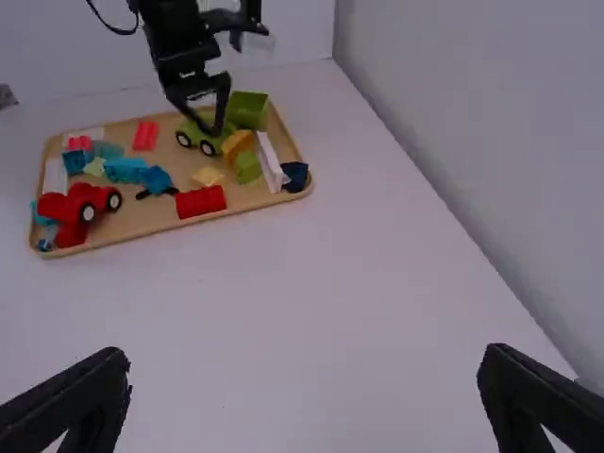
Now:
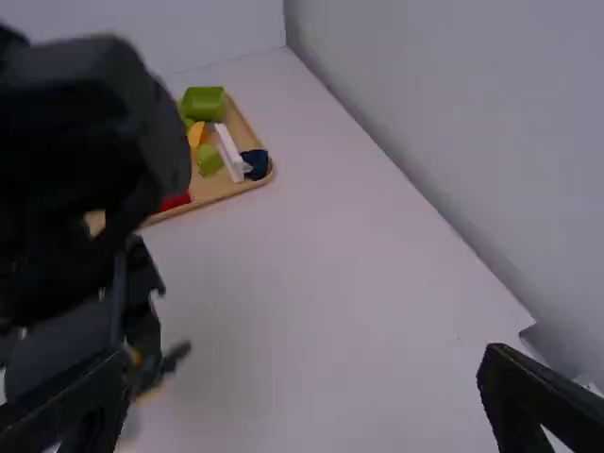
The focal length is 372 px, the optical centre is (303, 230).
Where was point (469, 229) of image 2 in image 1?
[510, 268]
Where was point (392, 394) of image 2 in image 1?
[419, 436]
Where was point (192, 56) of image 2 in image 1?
[238, 59]
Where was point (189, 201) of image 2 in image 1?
[223, 208]
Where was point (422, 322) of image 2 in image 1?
[455, 362]
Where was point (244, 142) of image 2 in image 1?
[285, 154]
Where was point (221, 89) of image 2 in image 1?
[265, 96]
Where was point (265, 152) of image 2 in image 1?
[305, 166]
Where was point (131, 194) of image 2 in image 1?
moved
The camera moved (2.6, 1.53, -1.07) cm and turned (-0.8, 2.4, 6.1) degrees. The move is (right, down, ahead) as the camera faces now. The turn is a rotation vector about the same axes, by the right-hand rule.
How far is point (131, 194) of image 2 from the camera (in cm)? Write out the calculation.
Match in image 1: it moved, so can't triangulate
Estimated depth: about 16.3 cm
